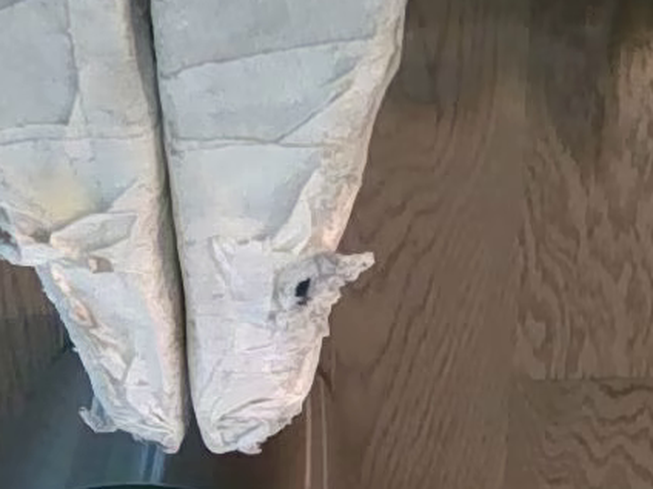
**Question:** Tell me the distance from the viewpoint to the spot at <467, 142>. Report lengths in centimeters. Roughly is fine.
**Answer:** 71cm

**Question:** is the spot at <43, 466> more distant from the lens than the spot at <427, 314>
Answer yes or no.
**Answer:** No

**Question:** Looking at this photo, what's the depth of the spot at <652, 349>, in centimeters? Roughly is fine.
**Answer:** 75cm

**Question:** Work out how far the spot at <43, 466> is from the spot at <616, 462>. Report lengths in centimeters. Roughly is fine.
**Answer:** 49cm

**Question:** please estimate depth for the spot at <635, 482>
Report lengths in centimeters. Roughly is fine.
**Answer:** 77cm

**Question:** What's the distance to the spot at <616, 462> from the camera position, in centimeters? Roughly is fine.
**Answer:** 76cm

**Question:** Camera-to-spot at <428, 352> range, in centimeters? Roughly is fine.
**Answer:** 73cm

